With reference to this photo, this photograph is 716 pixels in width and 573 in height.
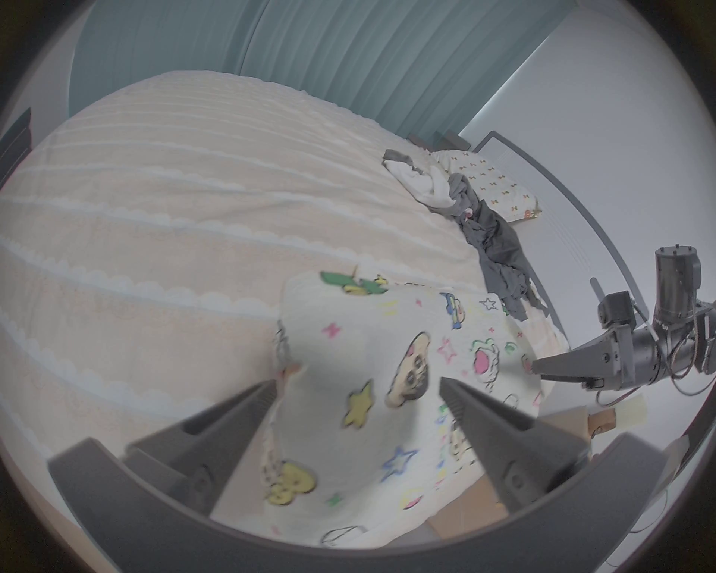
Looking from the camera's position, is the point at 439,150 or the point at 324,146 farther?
the point at 439,150

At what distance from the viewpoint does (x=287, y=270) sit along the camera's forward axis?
6.74 inches

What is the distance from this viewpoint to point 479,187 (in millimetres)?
827

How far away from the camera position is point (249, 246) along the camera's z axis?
16.4cm

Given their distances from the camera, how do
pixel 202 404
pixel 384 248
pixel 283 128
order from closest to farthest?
pixel 202 404, pixel 384 248, pixel 283 128

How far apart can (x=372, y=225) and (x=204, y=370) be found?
0.838 feet

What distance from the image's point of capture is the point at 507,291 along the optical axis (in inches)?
14.37

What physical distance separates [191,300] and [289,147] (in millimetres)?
328

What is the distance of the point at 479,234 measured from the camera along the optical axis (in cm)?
48.6

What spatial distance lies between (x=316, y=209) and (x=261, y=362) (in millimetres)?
188

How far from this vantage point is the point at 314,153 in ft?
1.072

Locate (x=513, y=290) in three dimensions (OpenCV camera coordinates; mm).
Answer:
(362, 10, 369)

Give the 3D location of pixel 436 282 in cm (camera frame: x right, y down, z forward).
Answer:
(12.1, -0.6, 28.2)

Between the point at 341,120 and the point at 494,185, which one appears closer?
the point at 341,120

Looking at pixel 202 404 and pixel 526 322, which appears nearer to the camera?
pixel 202 404

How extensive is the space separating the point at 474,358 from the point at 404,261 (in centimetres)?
15.5

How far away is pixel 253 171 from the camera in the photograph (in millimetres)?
221

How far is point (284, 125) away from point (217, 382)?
19.95 inches

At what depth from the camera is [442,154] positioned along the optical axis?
1.007 metres

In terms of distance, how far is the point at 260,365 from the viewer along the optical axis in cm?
12.1

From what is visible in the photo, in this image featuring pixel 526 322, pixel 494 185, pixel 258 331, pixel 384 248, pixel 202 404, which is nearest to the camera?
pixel 202 404

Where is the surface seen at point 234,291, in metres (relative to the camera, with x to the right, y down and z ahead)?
(-0.097, 0.004, 0.138)

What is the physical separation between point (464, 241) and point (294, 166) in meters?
0.424
